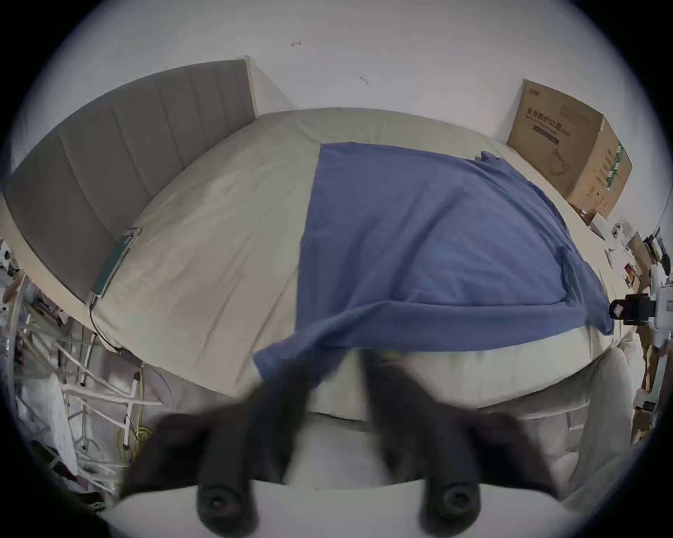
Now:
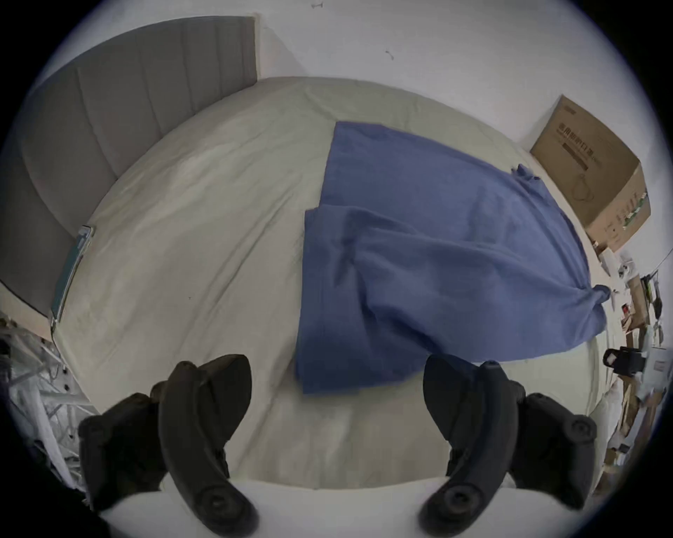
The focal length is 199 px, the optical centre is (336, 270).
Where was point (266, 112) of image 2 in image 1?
[268, 144]
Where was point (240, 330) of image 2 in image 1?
[264, 263]
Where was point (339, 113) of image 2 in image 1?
[323, 138]
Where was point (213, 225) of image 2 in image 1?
[243, 215]
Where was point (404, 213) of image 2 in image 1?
[368, 195]
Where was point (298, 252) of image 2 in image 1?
[299, 221]
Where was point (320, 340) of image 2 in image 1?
[313, 260]
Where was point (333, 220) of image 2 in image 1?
[320, 204]
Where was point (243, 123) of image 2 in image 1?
[252, 153]
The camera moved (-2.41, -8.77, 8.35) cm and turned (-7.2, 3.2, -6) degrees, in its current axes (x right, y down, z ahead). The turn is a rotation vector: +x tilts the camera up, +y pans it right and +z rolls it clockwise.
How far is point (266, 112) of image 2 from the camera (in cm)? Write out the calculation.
Same point in image 1: (268, 144)
Lens distortion: too large to triangulate
Depth by eye ≈ 31.9 cm
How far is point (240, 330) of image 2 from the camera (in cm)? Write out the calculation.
Same point in image 1: (264, 263)
Lens distortion: too large to triangulate
Depth by eye ≈ 12.8 cm
